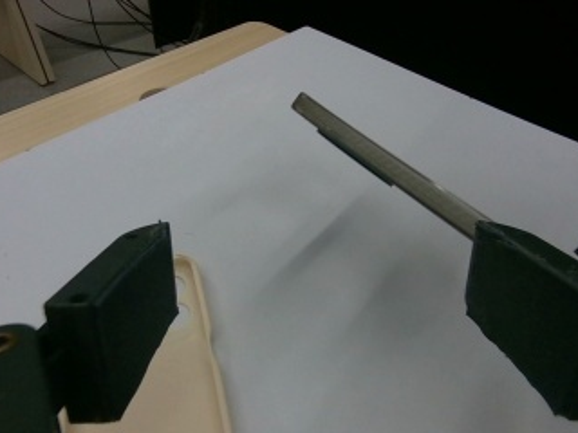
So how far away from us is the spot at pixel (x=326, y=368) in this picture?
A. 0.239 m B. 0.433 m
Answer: A
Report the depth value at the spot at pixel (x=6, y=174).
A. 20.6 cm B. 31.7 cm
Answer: B
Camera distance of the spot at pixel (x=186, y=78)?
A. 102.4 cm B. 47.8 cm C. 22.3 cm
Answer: B
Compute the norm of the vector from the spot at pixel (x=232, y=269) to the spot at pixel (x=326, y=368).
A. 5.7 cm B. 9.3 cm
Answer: B
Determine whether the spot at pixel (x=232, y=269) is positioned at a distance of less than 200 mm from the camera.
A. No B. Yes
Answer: A
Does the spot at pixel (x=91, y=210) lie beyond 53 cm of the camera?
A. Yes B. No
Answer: B
